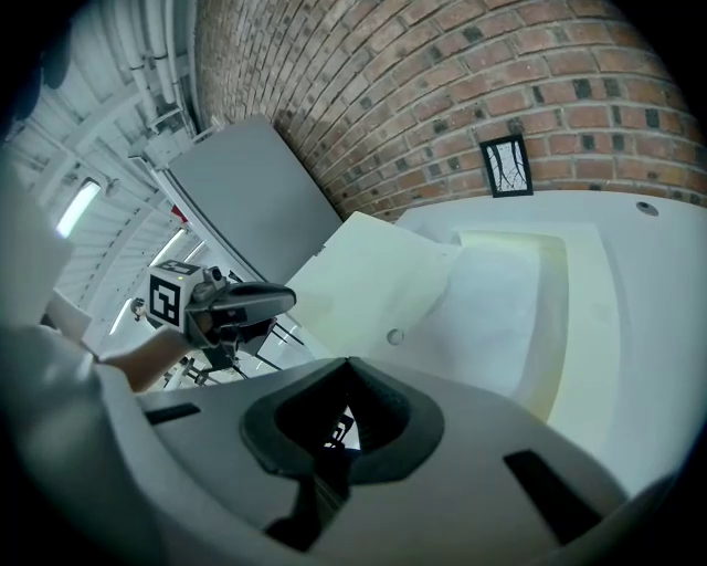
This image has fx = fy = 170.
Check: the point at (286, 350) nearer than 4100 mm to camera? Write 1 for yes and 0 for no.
1
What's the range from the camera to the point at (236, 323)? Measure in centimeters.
Looks like 18.4 cm.
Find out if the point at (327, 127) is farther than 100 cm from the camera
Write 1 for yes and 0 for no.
0
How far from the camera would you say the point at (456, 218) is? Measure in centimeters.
The camera is 40.0 cm from the point at (456, 218).
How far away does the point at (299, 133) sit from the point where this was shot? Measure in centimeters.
That's 62.6 cm.
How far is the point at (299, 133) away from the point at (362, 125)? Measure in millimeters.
Looks like 368 mm.
